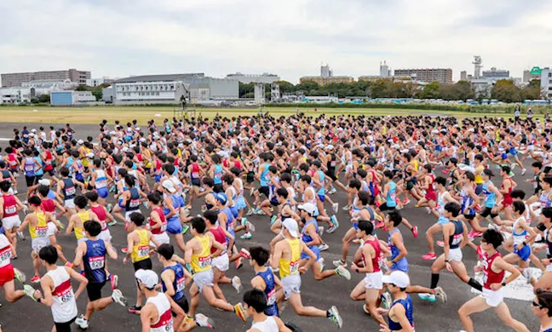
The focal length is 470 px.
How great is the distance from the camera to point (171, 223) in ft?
32.4

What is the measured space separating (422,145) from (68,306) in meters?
18.5

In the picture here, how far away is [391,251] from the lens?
794 cm

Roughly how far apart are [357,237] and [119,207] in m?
6.73

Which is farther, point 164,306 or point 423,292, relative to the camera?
point 423,292

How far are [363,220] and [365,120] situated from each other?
112 ft

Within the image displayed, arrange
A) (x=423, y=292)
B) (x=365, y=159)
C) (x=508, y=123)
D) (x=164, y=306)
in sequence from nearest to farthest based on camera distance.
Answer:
1. (x=164, y=306)
2. (x=423, y=292)
3. (x=365, y=159)
4. (x=508, y=123)

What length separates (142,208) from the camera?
14062 mm

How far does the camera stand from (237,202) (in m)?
12.0

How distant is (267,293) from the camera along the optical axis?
22.0ft

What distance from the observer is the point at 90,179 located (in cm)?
1585

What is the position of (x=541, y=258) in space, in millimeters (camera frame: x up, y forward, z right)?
(-2059, 10635, 5905)

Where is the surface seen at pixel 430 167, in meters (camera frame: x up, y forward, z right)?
(-0.05, 18.87, 6.16)

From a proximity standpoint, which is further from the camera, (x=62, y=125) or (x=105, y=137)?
(x=62, y=125)

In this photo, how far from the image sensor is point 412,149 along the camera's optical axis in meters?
18.8

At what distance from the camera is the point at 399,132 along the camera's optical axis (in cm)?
2751

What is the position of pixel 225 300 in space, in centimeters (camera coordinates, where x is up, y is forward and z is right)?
(-246, 861, -93)

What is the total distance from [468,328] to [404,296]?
83.7 inches

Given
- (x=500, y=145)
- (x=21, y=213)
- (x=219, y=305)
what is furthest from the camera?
(x=500, y=145)

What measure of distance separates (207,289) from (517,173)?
65.1 feet

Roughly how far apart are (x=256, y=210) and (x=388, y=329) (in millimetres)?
9257

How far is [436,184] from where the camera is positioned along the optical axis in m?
15.9
